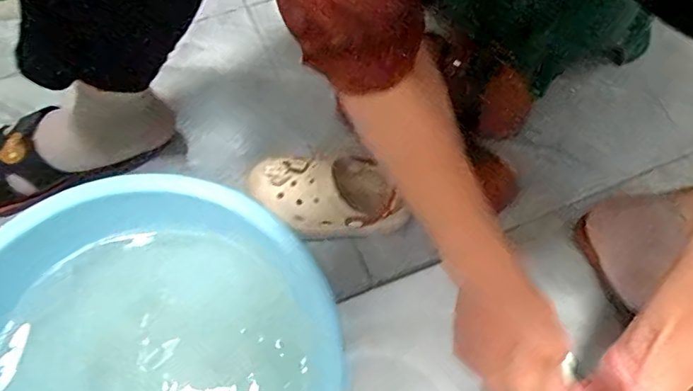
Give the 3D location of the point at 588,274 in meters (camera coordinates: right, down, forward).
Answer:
(0.256, 0.083, 0.565)

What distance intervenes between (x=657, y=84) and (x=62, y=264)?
71.5 cm

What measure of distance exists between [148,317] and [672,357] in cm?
42.5

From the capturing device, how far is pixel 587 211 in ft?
1.912

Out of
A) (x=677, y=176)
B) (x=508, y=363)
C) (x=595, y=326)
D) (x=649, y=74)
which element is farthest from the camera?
(x=649, y=74)

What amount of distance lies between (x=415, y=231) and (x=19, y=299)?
1.244ft

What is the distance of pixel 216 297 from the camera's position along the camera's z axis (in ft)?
1.619

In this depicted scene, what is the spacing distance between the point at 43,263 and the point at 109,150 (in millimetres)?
139

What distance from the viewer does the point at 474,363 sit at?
0.386m

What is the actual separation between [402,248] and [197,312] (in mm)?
215

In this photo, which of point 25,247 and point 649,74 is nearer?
point 25,247

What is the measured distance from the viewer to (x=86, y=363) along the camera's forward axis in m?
0.472

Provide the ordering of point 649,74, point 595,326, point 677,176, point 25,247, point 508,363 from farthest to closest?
point 649,74 > point 677,176 > point 595,326 > point 25,247 > point 508,363

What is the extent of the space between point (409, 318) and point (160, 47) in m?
0.351

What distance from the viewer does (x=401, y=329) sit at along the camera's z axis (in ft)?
1.818

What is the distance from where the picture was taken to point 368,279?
0.555 m

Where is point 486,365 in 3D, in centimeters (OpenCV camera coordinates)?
(10.0, 12.1, 38.1)

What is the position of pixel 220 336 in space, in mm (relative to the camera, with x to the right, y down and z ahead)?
(-115, 128, 487)

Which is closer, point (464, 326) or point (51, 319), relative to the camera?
point (464, 326)

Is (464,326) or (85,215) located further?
(85,215)

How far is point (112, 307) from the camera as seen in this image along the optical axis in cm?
49.1

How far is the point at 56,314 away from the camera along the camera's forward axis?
0.480 meters

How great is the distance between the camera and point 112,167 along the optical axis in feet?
1.840
